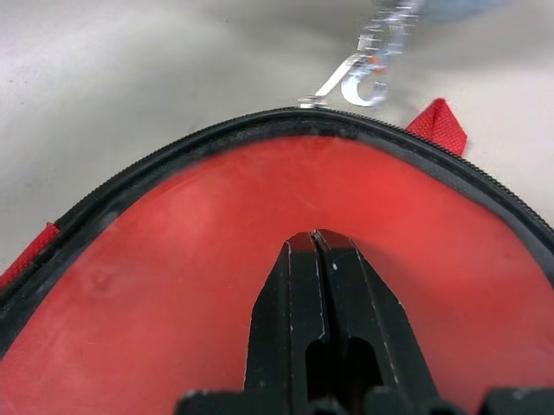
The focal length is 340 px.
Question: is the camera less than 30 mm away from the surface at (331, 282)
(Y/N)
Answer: N.

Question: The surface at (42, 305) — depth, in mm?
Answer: 103 mm.

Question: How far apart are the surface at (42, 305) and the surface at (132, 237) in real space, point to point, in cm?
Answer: 3.3 cm.

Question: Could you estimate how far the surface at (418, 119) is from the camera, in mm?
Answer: 133 mm.

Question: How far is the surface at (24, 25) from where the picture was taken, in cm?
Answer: 21.1 cm.

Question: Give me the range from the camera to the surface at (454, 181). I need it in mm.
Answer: 112 mm.

